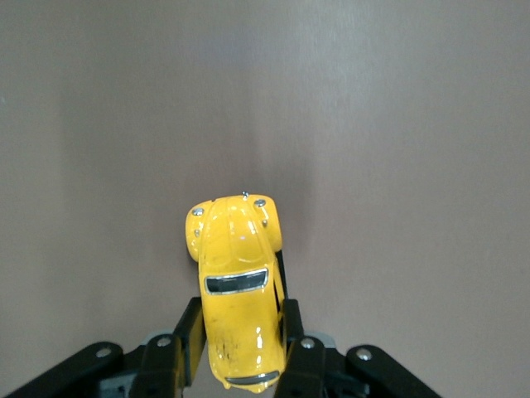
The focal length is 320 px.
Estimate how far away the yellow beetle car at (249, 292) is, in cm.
15.2
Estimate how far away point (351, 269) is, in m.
0.182
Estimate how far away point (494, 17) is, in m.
0.174
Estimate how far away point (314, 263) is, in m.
0.181
